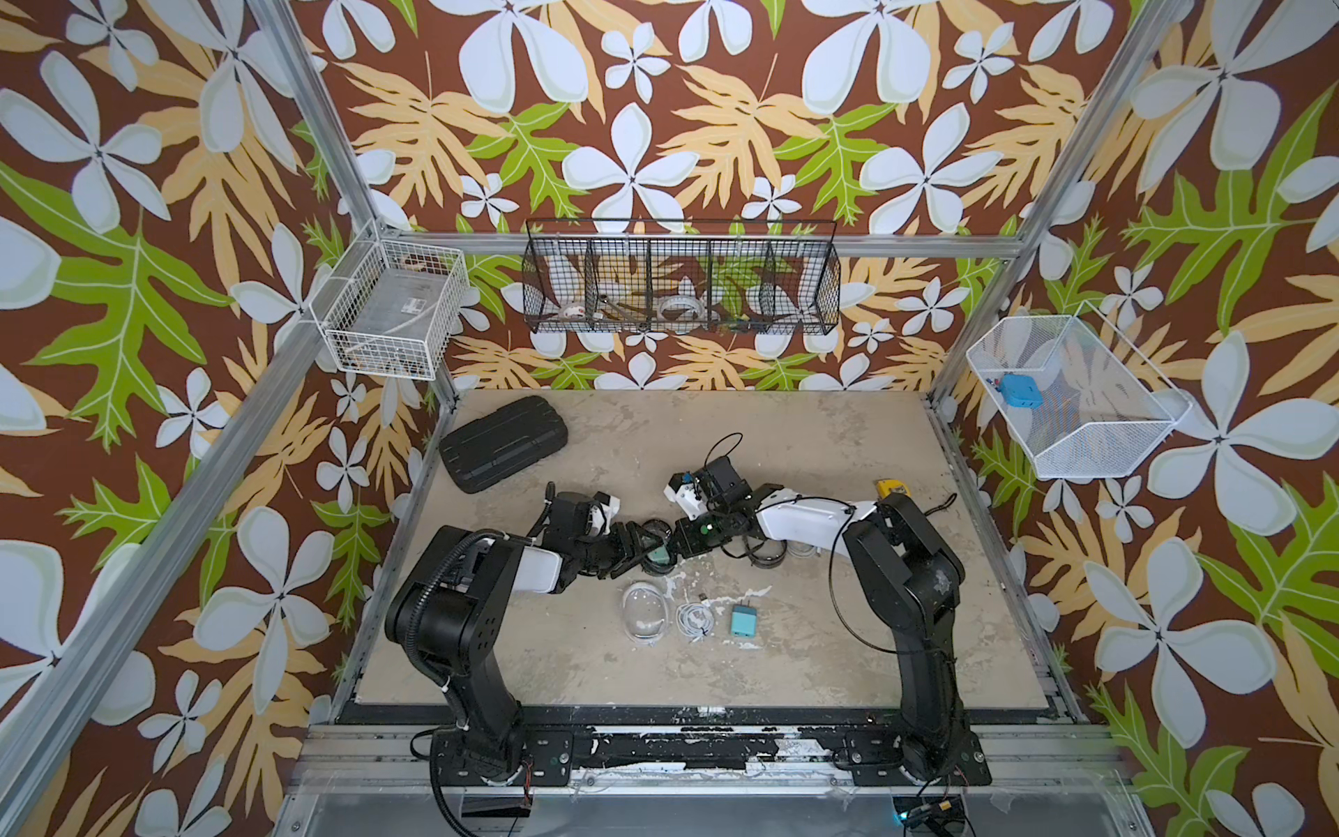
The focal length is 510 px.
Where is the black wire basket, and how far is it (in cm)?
(592, 277), 98.5 cm
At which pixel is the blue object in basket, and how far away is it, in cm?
(1017, 390), 87.2 cm
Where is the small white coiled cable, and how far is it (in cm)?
(697, 620), 89.1 cm
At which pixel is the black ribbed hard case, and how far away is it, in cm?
(526, 430), 108.0 cm
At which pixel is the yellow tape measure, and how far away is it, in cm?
(887, 486), 104.9 cm
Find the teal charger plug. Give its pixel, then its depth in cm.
(744, 620), 87.3 cm
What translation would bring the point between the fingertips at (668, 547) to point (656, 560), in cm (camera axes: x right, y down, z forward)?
-2.2, 1.6, -3.3
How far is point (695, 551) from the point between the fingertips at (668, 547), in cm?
10.9
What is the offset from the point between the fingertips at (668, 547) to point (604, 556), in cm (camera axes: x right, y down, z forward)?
-10.7, -0.7, -10.9
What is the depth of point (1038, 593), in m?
0.942
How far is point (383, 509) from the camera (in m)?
1.004
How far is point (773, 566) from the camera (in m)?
0.944
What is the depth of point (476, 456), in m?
1.039
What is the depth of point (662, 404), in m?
1.227
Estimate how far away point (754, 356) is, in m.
1.188
